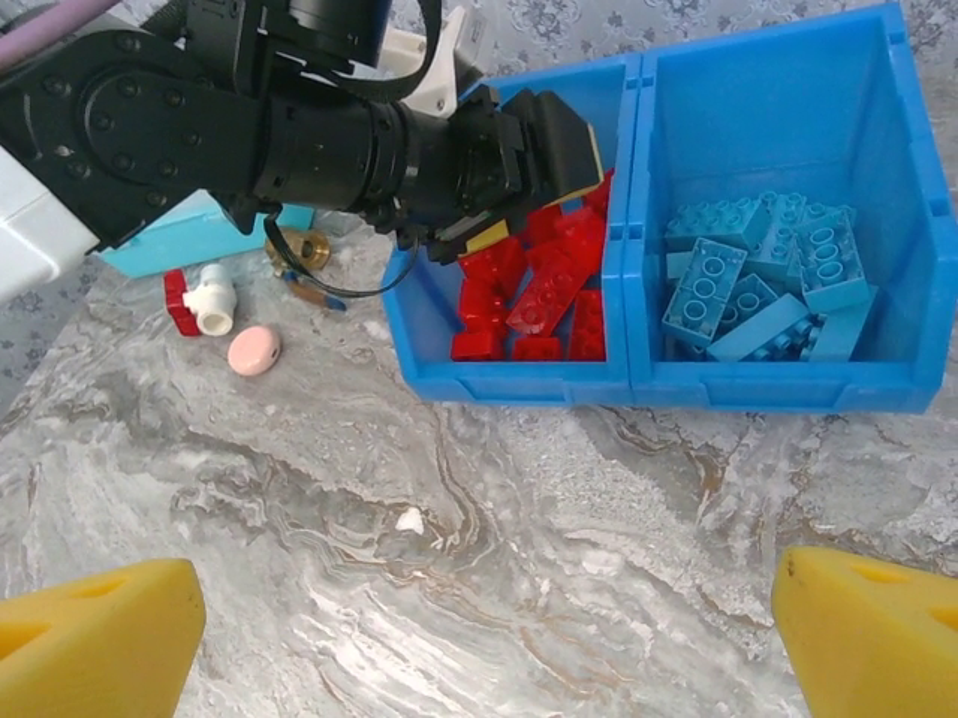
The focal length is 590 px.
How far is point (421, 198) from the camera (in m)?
0.288
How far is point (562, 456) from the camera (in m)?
0.394
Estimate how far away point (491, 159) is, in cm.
28.2
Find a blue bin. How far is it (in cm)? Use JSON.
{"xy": [810, 108], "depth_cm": 40.9}
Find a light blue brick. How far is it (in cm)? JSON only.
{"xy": [693, 314], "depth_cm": 37.2}
